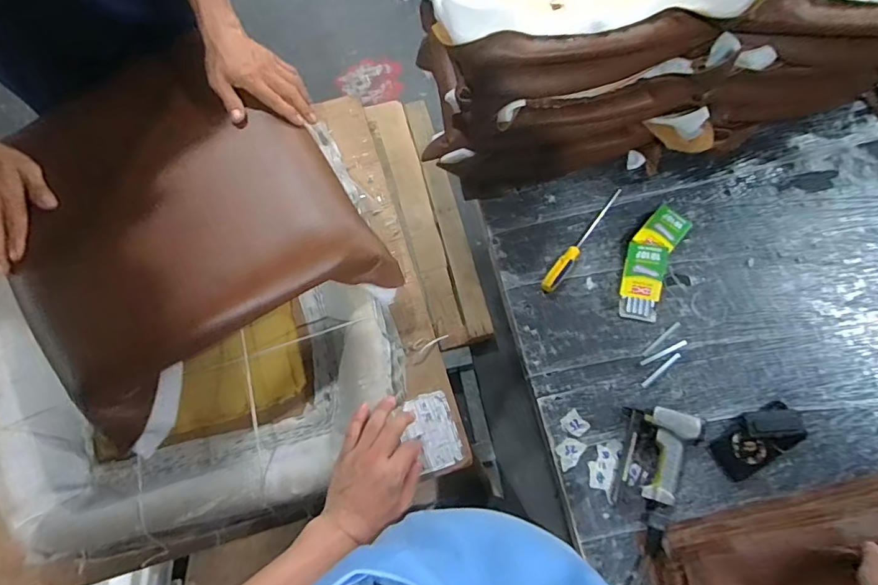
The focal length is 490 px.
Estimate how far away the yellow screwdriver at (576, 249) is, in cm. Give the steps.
Edge pixels: (619, 187), (543, 292)
Actual span across the line of sight: about 27.6 cm
Apparent span = sqrt((619 - 543)^2 + (292 - 187)^2) = 130 px
Distance from the camera = focal length * actual span / apparent span = 490 * 27.6 / 130 = 104.0 cm
